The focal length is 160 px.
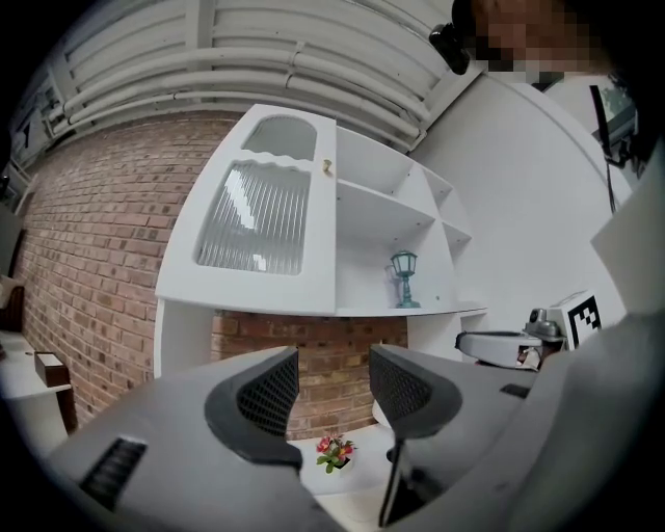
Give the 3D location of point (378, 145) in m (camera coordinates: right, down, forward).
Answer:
(0.183, -0.492, 0.539)

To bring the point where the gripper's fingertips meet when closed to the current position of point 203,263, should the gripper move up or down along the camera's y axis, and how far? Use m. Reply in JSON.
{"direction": "up", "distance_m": 0.057}

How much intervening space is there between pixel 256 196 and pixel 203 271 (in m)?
0.171

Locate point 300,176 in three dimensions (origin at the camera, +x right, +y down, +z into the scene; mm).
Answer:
(-76, -204, 324)

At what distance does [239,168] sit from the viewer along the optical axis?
0.282 meters

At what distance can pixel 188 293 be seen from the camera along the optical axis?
186mm

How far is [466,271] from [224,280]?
0.871 meters

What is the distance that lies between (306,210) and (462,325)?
0.796 m

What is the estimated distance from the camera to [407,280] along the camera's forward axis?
448 mm

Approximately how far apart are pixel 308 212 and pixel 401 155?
22.90 inches

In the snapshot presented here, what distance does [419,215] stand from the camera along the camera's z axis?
48.7 cm

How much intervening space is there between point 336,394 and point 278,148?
816 mm

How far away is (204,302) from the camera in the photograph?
0.192 meters

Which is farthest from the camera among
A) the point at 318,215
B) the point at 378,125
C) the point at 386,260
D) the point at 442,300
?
the point at 378,125

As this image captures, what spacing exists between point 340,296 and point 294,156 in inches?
17.72

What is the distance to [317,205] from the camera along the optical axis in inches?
12.08

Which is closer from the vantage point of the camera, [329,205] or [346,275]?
[329,205]

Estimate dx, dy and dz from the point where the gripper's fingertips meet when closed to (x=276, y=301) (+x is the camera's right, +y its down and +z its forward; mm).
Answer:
(-95, 2, 119)

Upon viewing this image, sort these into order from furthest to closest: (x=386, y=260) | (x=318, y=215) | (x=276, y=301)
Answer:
1. (x=386, y=260)
2. (x=318, y=215)
3. (x=276, y=301)

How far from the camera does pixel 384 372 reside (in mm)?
93

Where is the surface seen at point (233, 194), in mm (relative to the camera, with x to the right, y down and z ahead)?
(-199, -140, 263)

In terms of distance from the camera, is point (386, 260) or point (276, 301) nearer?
point (276, 301)

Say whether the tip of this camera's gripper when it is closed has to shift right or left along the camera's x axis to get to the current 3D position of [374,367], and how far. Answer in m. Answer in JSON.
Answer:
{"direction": "right", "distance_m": 0.023}

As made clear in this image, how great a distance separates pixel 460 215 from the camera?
2.132 ft

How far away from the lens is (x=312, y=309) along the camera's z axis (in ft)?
0.794

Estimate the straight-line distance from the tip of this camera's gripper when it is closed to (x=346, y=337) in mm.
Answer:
520

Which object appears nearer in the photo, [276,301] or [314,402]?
[276,301]
